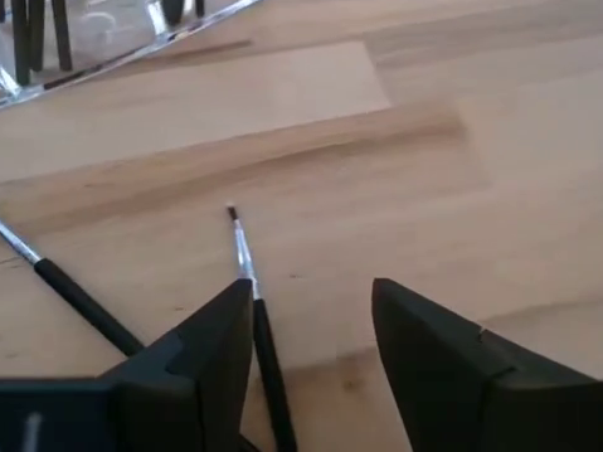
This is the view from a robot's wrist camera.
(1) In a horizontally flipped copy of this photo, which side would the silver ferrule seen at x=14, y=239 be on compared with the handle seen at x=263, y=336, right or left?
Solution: Right
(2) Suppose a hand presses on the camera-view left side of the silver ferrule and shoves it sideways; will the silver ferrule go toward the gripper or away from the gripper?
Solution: Toward the gripper
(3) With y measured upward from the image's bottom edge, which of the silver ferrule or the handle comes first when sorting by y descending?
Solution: The silver ferrule
